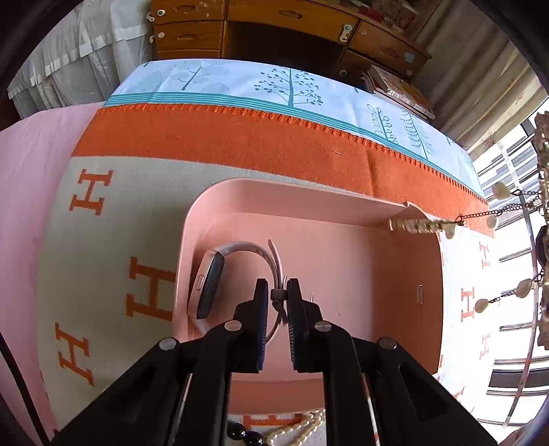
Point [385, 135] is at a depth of 0.223 m.
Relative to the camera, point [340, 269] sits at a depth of 0.155 m.
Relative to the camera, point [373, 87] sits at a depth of 0.518 m.
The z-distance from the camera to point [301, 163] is 0.180 m.
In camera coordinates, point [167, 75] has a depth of 0.194 m.
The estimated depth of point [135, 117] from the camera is 0.164 m.
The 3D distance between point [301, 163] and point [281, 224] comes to 0.063 m.
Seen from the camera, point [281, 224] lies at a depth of 0.156 m.
